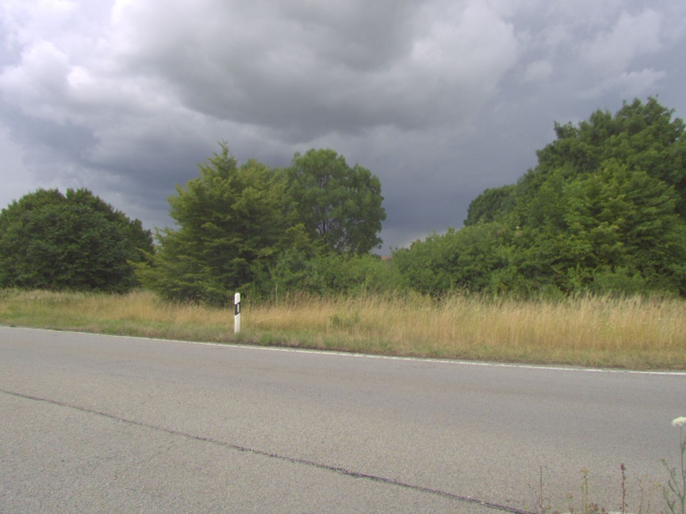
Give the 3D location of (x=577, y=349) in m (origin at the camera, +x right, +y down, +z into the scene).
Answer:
(4.83, 1.85, 10.57)

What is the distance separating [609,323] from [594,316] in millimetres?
551

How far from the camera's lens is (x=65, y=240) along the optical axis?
3148 cm

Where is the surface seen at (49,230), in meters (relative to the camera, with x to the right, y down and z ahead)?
(-18.45, -1.59, 31.18)

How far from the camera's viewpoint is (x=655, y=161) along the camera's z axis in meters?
23.2

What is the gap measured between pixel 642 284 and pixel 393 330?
11297 mm

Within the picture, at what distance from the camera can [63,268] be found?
30658 mm

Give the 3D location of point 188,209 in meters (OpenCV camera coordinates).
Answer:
(-6.04, -1.80, 19.48)

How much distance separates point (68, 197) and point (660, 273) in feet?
135

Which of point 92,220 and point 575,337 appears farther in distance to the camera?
point 92,220

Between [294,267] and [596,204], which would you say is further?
[596,204]

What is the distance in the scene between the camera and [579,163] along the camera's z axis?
26481 mm

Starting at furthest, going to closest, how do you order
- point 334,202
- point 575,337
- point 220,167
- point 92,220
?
point 92,220 → point 334,202 → point 220,167 → point 575,337

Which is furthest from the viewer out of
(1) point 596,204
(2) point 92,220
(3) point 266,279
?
(2) point 92,220

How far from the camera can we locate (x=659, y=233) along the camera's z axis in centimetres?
2178

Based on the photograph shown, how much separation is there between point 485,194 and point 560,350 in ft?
123

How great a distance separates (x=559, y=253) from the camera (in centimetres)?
2128

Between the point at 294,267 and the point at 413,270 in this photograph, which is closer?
the point at 294,267

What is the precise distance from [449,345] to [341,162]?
18.7 m

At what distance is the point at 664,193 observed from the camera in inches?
880

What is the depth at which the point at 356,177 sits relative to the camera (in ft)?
87.7

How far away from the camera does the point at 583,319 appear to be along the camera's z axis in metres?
12.6

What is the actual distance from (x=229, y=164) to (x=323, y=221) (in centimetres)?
699
